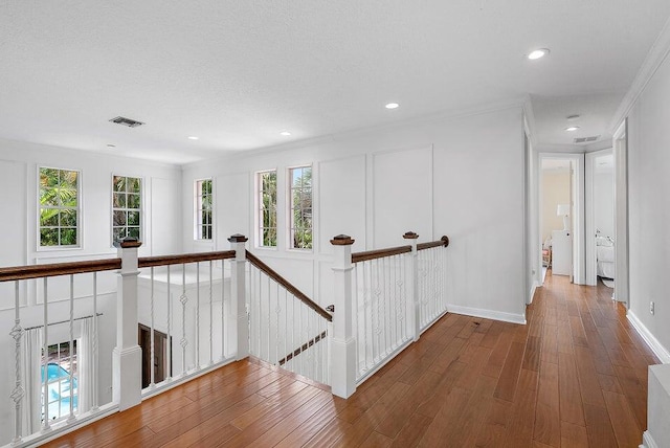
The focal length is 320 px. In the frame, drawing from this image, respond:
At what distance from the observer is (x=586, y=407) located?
2066 millimetres

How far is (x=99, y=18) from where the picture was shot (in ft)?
7.36

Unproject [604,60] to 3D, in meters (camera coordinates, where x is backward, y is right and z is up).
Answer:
(-2.84, 2.41, 1.47)

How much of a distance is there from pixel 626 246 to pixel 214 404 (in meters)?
5.09

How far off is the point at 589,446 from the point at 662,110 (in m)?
2.76

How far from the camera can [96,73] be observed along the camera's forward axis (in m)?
3.06

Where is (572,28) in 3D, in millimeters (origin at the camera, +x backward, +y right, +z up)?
(-2373, 1774, 1461)

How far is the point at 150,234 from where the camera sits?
7.27 m

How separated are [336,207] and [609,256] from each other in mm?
5313

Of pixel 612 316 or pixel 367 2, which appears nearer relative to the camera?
pixel 367 2

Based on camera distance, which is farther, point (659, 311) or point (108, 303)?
point (108, 303)

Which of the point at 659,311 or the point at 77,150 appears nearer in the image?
the point at 659,311

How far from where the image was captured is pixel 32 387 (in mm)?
5344

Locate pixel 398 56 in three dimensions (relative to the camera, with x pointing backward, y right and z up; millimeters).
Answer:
(-2764, 552, 1464)

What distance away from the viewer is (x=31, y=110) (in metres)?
3.99

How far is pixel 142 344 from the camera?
664 cm

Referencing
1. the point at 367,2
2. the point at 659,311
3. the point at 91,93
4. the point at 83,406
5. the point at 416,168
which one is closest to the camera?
the point at 367,2

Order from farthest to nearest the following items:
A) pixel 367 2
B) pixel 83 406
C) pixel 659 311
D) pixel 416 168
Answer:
1. pixel 83 406
2. pixel 416 168
3. pixel 659 311
4. pixel 367 2

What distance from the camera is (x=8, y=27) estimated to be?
232 centimetres

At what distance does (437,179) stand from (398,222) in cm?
82

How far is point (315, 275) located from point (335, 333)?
3.36 m

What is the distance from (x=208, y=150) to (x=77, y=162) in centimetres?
251

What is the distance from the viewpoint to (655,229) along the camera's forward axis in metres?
2.85
